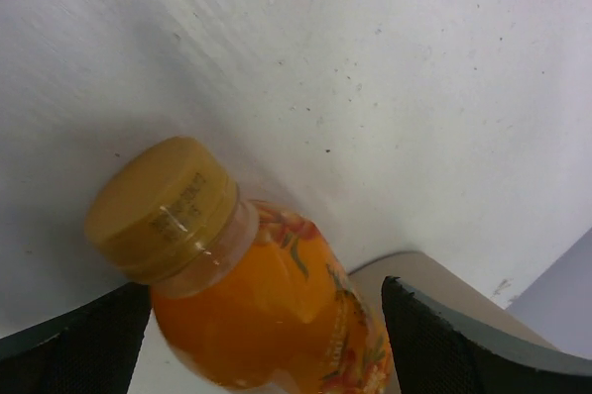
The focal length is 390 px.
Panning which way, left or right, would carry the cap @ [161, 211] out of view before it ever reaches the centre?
right
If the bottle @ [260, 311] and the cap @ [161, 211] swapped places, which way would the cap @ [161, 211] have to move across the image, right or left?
right
